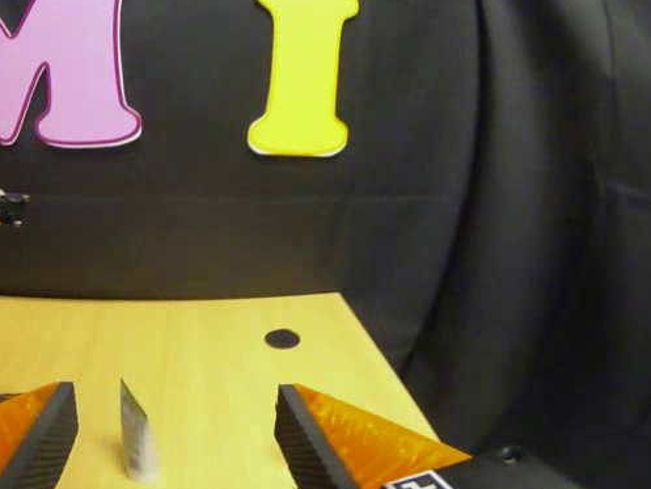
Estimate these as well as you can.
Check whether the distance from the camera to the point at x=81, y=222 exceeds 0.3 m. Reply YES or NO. YES
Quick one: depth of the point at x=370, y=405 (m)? 0.525
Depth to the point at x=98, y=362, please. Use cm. 51.1
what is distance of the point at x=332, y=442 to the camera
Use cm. 11.2
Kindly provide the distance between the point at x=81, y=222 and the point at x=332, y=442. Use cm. 58.1
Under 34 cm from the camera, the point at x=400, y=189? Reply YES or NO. NO
